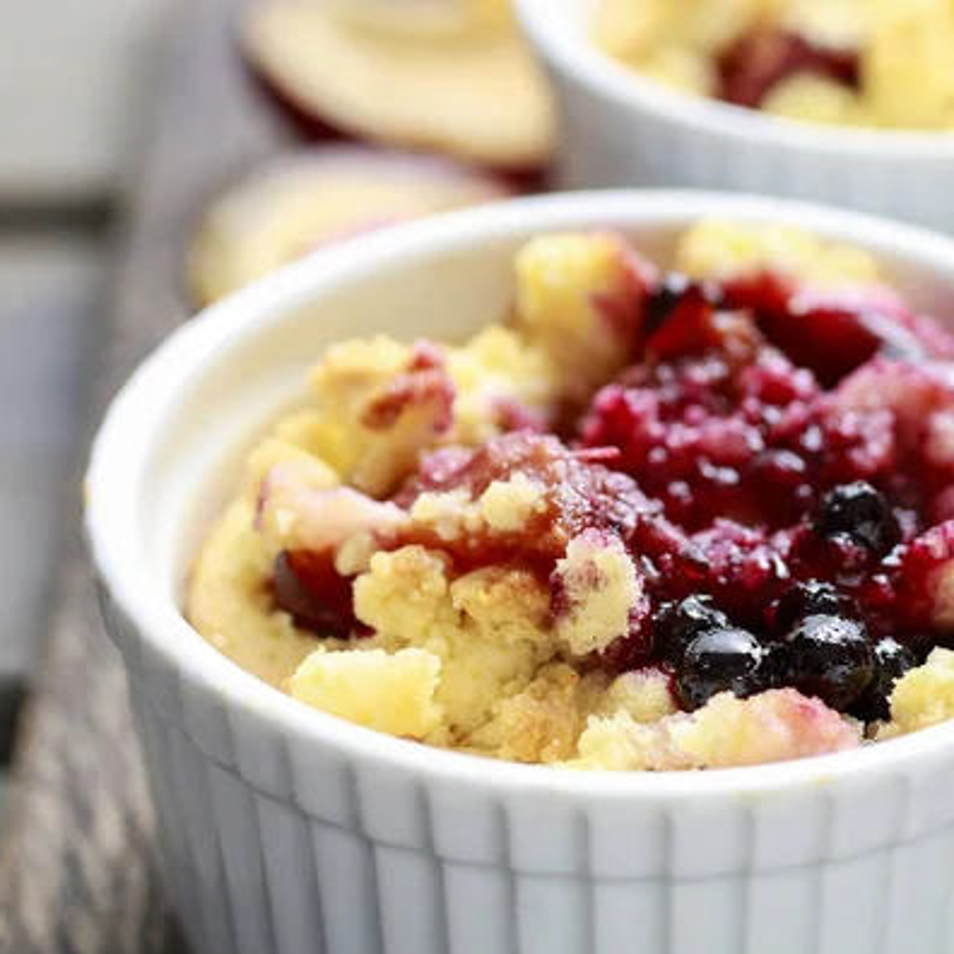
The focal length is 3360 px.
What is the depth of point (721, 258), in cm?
28.7
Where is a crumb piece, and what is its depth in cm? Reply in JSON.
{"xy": [719, 735], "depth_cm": 23.9}
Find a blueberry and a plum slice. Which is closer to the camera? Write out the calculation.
Blueberry: pixel (825, 661), depth ≈ 24.4 cm
Plum slice: pixel (321, 208), depth ≈ 38.5 cm
Compare the depths: 24.4 < 38.5
Closer to the camera: blueberry
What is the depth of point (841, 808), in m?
0.24
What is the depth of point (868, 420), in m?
0.27
